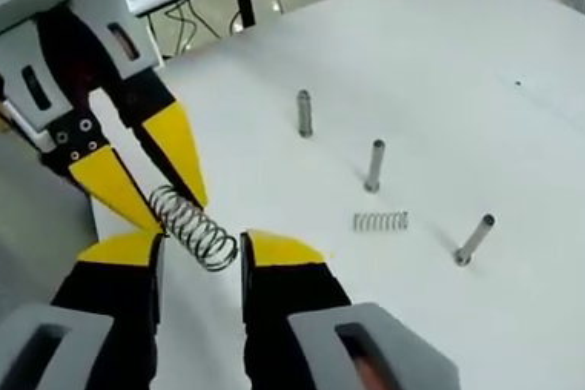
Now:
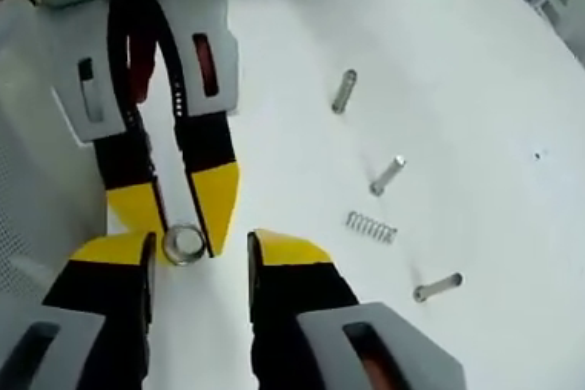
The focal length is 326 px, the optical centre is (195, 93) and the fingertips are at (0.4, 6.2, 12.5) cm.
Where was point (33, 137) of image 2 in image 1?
[19, 244]
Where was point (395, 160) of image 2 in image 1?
[375, 143]
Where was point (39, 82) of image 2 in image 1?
[14, 192]
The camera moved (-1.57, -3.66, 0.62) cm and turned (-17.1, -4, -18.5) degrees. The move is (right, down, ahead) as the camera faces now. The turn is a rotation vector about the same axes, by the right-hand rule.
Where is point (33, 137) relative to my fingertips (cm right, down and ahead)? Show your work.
Match in image 1: (19, 244)
Lens distortion: too large to triangulate
Estimated depth: about 27.7 cm
Right of the camera: about -15.2 cm
Down from the camera: about 4.2 cm
Offset = (right, down, depth) - fingertips = (-15.2, 4.2, 27.7) - (0.4, 6.2, 12.5) = (-15.6, -2.0, 15.2) cm
Between the fingers? no
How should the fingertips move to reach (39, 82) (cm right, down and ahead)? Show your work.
Match in image 1: (14, 192)
Lens distortion: too large to triangulate
Estimated depth: about 29.6 cm
Right of the camera: about -15.4 cm
Down from the camera: about -1.1 cm
Offset = (right, down, depth) - fingertips = (-15.4, -1.1, 29.6) - (0.4, 6.2, 12.5) = (-15.8, -7.3, 17.1) cm
Between the fingers? no
